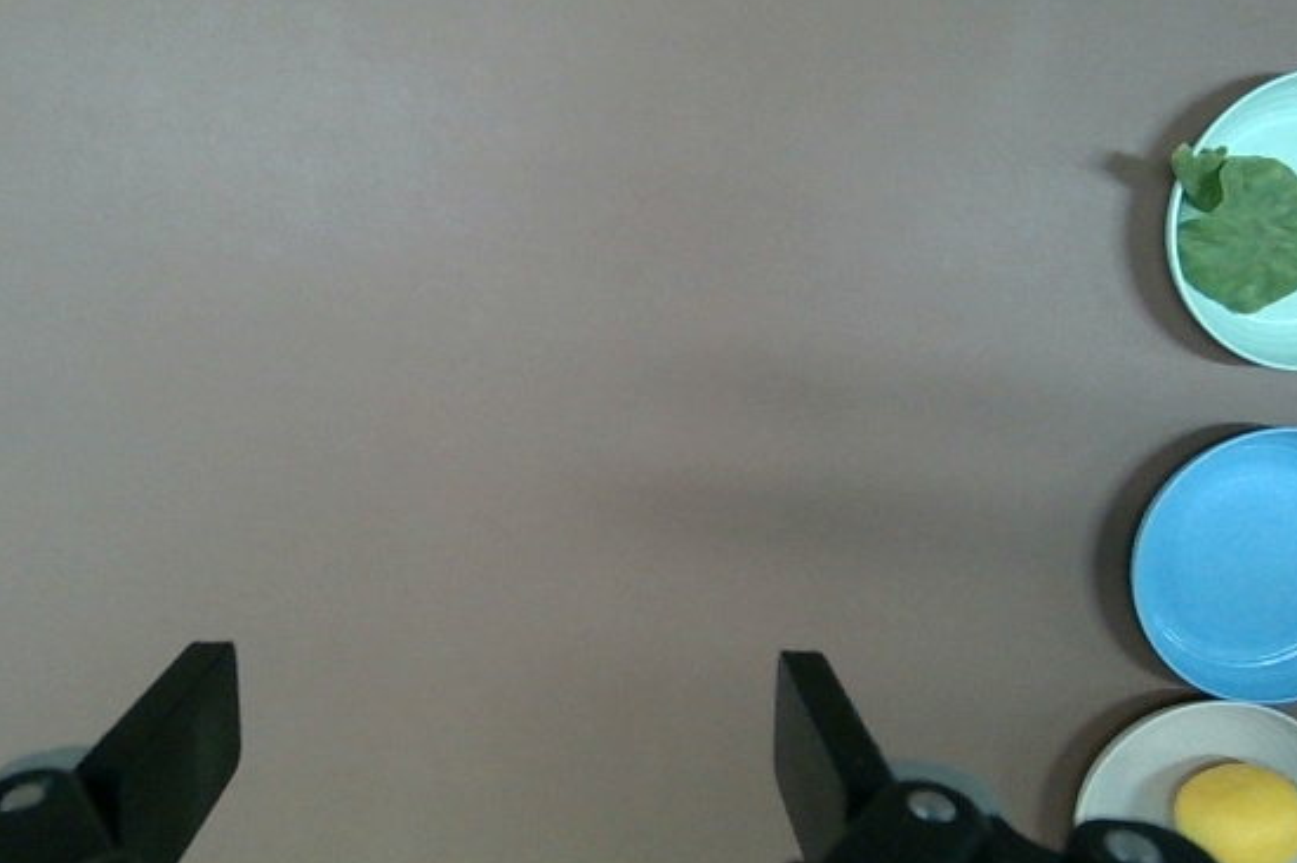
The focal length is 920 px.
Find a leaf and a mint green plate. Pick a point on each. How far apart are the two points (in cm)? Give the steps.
Leaf: pixel (1248, 251), depth: about 60.9 cm
Mint green plate: pixel (1269, 121), depth: about 60.1 cm
Gap across the image: about 8.6 cm
Depth gap = 60.9 - 60.1 = 0.8 cm
Distance = sqrt(gap across the image^2 + depth gap^2) = sqrt(8.6^2 + 0.8^2) = 8.6 cm
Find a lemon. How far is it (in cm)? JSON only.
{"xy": [1236, 809], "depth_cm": 62.8}
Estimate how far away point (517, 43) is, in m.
0.604
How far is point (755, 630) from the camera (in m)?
0.652
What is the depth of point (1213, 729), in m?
0.650
